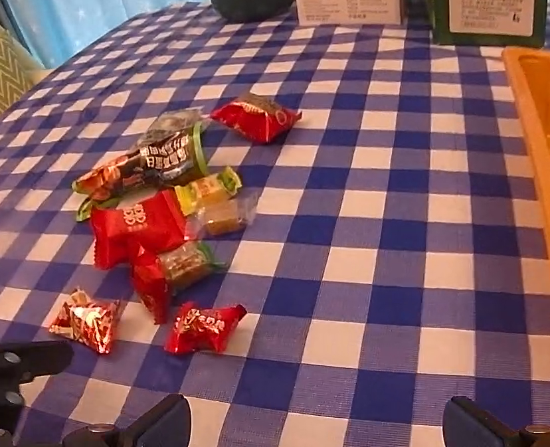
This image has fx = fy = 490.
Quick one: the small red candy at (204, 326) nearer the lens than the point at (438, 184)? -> Yes
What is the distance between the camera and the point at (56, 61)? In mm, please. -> About 1406 millimeters
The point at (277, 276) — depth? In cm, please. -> About 28.1 centimeters
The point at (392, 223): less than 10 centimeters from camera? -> No
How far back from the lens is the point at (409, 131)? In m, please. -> About 0.375 meters
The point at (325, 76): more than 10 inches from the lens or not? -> Yes
